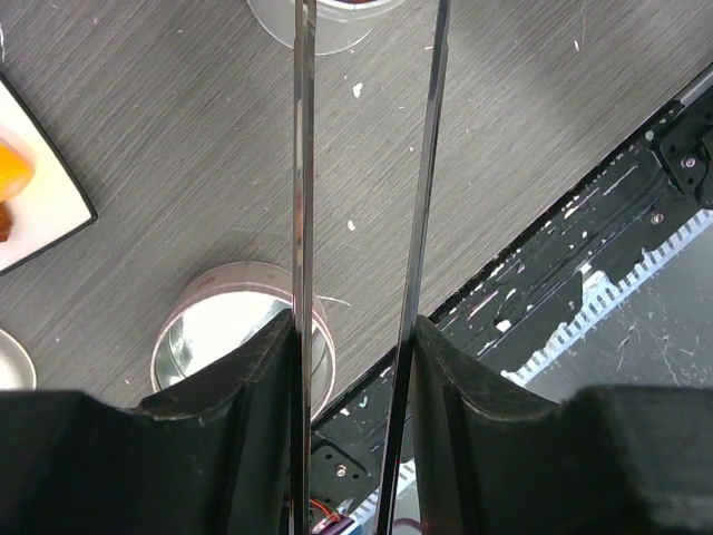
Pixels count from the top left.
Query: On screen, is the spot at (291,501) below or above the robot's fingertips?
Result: The spot at (291,501) appears below the robot's fingertips in the picture.
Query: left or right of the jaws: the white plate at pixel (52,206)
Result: The white plate at pixel (52,206)? left.
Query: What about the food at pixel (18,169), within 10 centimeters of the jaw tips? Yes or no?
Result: no
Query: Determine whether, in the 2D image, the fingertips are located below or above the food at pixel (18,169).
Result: In the 2D image, the fingertips are below the food at pixel (18,169).
